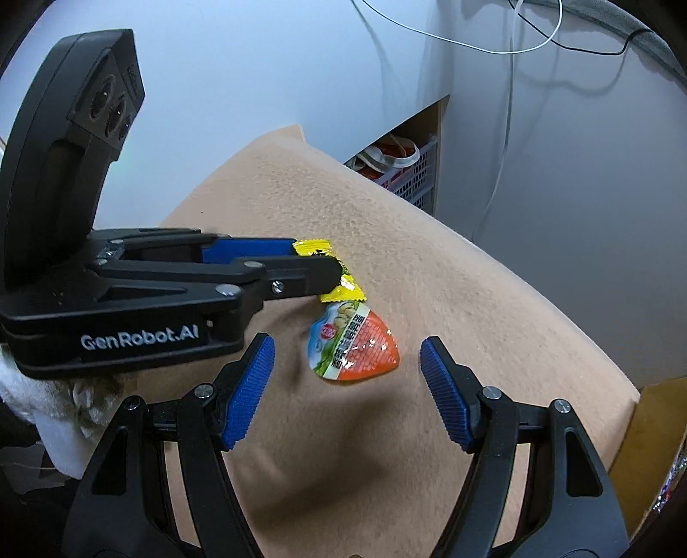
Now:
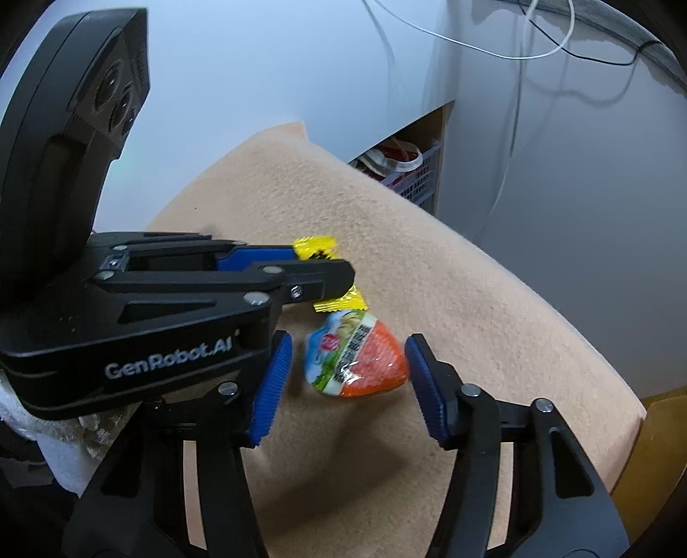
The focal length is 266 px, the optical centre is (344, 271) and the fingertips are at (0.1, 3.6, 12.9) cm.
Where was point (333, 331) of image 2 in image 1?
[331, 320]
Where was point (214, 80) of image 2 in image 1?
[213, 88]
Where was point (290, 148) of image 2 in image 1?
[289, 151]
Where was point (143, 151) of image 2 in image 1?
[147, 155]
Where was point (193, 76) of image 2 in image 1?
[192, 85]
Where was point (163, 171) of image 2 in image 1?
[168, 175]
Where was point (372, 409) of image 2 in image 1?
[369, 392]
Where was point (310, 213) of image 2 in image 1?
[309, 213]
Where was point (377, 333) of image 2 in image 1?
[370, 322]
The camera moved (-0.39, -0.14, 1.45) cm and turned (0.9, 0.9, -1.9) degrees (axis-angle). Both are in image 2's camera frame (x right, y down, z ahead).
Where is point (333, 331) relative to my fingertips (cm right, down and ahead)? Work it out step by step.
Match in image 1: (331, 320)
Lens distortion: small
Corrected for the turn = (331, 320) rotated by (-0.9, -0.9, 1.9) degrees = (325, 324)
Shift in x = 325 − 333 = -8 px, too small to triangulate
Estimated depth ≈ 11.6 cm
Right of the camera = (x − centre x) × depth ÷ focal length = (333 − 344) × 11.6 ÷ 266 = -0.5 cm
Down from the camera = (y − centre y) × depth ÷ focal length = (331 − 271) × 11.6 ÷ 266 = 2.6 cm
From the fingertips = (right, down, depth) − fingertips = (-0.5, 2.6, 11.6) − (0.1, 3.6, 12.9) = (-0.6, -1.0, -1.3) cm
If I closed now, would that point be between the fingertips? maybe
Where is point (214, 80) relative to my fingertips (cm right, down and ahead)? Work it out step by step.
Match in image 1: (213, 88)
Lens distortion: too large to triangulate
Estimated depth ≈ 17.6 cm
Right of the camera ≈ -12.2 cm
Down from the camera ≈ -17.8 cm
From the fingertips = (right, down, depth) − fingertips = (-12.2, -17.8, 17.6) − (0.1, 3.6, 12.9) = (-12.3, -21.4, 4.7) cm
If I closed now, would that point be between the fingertips? no
